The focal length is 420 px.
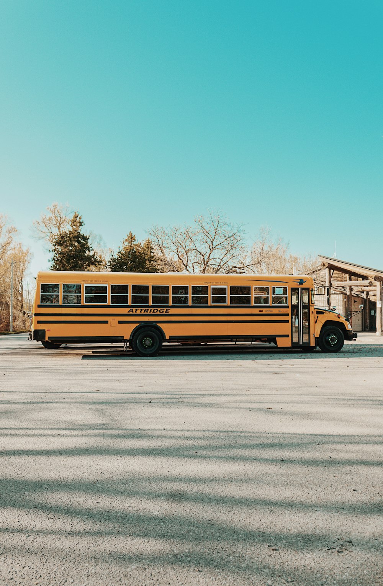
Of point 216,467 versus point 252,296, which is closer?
point 216,467

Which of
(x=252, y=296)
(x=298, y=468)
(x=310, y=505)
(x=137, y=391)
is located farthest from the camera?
(x=252, y=296)

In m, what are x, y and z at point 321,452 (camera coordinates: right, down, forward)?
(1.31, 1.60, 4.22)

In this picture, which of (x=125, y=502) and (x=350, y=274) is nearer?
(x=125, y=502)

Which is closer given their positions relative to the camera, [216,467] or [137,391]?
[216,467]

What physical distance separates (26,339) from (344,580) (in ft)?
86.9

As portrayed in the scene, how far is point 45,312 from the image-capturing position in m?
13.8

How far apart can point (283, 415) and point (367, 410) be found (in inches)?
52.4

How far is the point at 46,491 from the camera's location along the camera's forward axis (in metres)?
3.24

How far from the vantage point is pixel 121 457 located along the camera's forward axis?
13.3 ft

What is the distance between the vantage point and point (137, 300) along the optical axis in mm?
14359

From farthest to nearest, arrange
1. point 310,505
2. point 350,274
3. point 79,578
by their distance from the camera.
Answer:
point 350,274, point 310,505, point 79,578

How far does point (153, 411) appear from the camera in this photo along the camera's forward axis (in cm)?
600

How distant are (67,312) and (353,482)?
1187 centimetres

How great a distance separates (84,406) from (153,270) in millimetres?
37678

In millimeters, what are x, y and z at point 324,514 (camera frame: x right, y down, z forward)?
(910, 1522, 2875)

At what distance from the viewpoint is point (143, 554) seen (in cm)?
240

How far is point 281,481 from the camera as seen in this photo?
3451 millimetres

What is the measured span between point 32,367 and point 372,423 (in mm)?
8814

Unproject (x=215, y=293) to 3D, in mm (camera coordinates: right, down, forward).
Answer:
(857, 34, 15008)

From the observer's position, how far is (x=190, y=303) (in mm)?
14773

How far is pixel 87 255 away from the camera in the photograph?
43094mm

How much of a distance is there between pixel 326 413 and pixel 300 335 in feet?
31.7
